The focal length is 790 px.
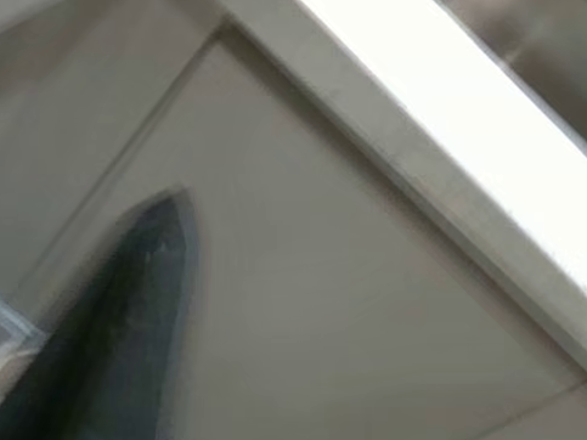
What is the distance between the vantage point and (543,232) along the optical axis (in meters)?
0.39

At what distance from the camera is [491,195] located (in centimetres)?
39.1

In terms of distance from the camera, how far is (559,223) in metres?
0.40

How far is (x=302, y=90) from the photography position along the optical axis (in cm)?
45.2

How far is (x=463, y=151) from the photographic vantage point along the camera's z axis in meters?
0.39

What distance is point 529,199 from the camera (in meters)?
0.40
